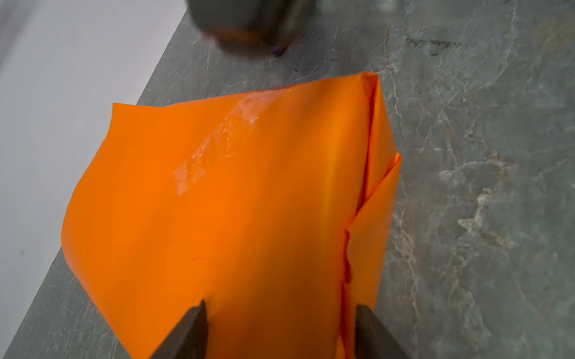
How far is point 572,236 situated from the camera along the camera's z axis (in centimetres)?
10.9

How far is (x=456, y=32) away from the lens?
16.5 centimetres

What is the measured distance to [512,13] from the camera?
151 mm

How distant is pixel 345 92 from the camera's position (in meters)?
0.09

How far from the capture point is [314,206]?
0.282ft

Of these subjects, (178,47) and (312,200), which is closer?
(312,200)

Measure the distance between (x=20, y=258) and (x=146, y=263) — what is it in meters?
0.47

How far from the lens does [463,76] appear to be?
6.04 inches

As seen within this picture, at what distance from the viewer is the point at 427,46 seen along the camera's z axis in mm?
173

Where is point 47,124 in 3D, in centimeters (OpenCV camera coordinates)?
(-38.9, -8.3, 39.3)

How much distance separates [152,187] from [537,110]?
0.668 ft

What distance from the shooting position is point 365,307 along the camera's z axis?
0.306 ft

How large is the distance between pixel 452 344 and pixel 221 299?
0.10 m

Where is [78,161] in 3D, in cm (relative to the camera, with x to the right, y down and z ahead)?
(-36.6, -3.0, 42.8)

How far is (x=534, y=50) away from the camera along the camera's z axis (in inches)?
5.46

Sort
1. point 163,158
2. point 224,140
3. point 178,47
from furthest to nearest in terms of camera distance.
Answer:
point 178,47 → point 163,158 → point 224,140

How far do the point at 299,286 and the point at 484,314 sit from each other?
0.295ft

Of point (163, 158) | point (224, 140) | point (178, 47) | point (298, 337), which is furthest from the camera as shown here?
point (178, 47)

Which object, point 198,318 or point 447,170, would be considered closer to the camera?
point 198,318

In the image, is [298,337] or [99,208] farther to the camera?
[99,208]

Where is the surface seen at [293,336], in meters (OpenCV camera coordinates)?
(0.002, 0.045, 0.079)

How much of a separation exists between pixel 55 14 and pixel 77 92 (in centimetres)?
10.9

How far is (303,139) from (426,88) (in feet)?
0.37
